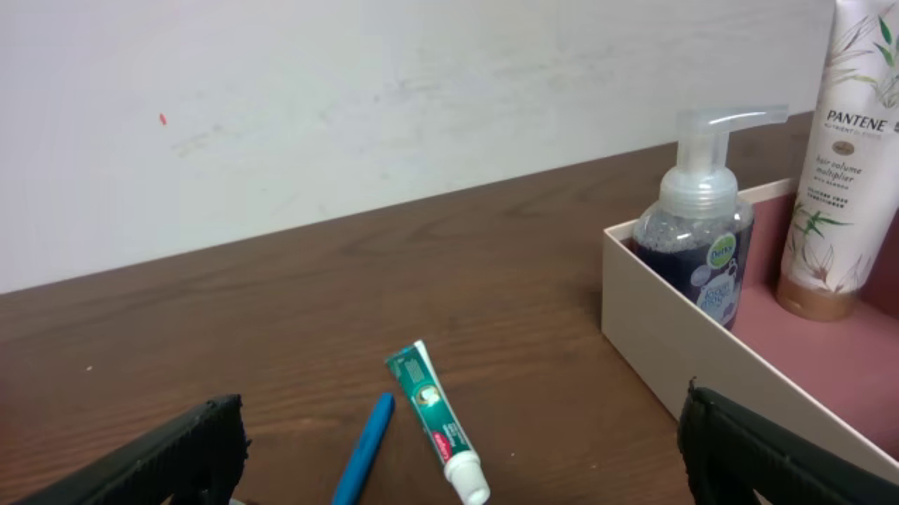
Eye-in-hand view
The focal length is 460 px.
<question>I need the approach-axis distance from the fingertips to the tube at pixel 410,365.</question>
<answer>About 19.6 centimeters</answer>
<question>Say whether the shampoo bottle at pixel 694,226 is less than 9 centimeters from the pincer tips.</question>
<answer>No</answer>
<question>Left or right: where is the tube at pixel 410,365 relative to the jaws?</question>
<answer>Left</answer>
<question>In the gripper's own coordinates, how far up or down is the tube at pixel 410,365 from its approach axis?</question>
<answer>Down: 15.1 centimeters</answer>
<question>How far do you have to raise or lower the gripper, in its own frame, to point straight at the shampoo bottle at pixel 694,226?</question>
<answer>Down: 3.0 centimeters</answer>
